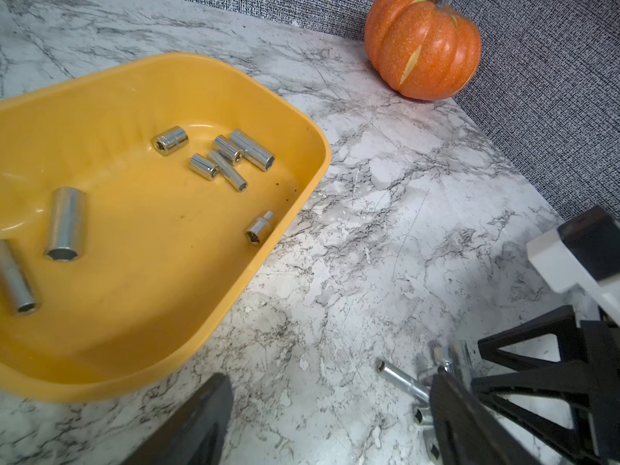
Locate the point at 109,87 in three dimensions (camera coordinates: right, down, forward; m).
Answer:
(-0.136, -0.092, 0.189)

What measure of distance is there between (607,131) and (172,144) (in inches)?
27.12

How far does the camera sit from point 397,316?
235 millimetres

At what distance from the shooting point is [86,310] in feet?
0.537

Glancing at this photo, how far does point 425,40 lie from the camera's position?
0.401 meters

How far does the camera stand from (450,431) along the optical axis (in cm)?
7.4

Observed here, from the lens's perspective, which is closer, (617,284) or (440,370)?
(617,284)

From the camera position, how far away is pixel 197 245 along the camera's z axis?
0.206 metres

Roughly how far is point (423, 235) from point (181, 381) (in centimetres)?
27.1

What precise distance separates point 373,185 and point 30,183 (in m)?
0.294

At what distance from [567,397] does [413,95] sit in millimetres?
466

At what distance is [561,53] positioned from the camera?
18.19 inches

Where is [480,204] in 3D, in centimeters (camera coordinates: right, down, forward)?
(26.5, -4.0, 38.7)

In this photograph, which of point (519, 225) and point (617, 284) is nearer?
point (617, 284)

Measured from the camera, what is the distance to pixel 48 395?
99 mm

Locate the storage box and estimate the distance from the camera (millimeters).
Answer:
(107, 362), 154 millimeters

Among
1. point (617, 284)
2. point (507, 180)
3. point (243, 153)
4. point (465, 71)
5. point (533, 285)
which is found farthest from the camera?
point (507, 180)

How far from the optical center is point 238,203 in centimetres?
23.8
